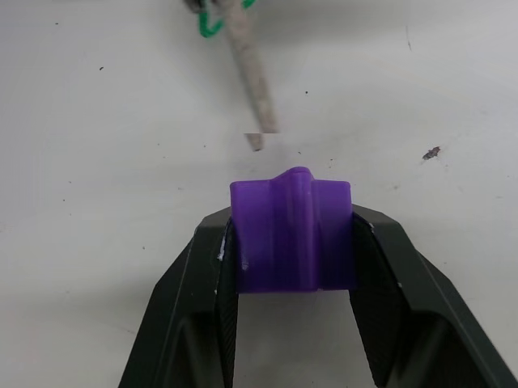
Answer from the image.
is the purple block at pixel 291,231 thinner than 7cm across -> Yes
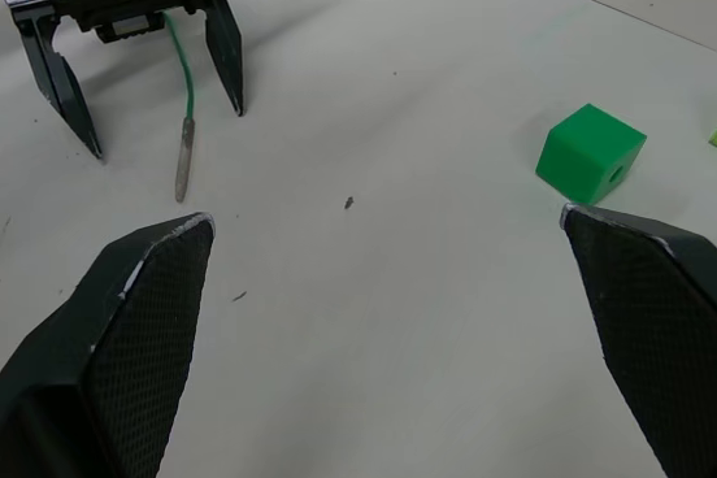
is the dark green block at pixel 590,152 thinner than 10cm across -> Yes
